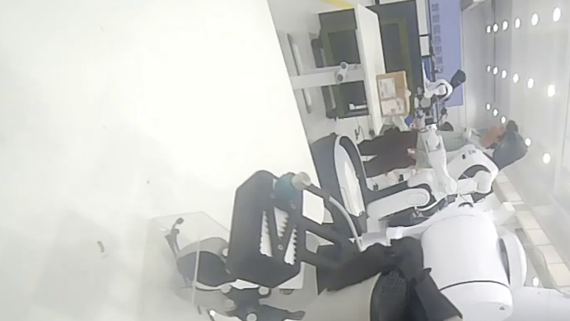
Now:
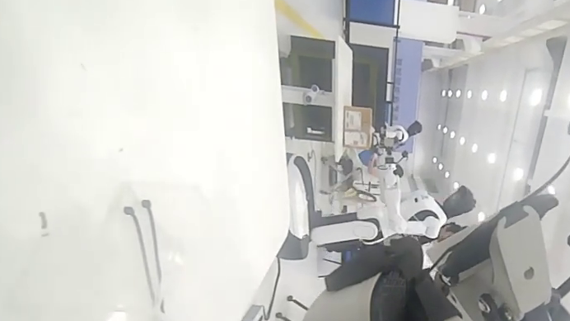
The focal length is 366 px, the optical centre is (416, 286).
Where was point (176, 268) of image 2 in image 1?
hidden
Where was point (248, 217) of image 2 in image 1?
hidden
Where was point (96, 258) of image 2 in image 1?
[148, 266]
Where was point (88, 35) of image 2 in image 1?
[106, 101]
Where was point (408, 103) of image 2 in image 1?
[452, 50]
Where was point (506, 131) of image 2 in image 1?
[565, 55]
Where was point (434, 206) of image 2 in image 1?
[483, 159]
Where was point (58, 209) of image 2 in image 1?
[112, 236]
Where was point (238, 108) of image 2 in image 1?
[250, 117]
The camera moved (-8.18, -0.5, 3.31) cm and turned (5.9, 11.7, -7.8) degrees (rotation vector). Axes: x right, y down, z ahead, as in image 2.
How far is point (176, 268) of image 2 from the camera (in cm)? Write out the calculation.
Same point in image 1: hidden, so can't triangulate
Depth by eye ≈ 30.5 cm
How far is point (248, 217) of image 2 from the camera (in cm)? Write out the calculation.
Same point in image 1: hidden, so can't triangulate
Depth by eye ≈ 47.2 cm
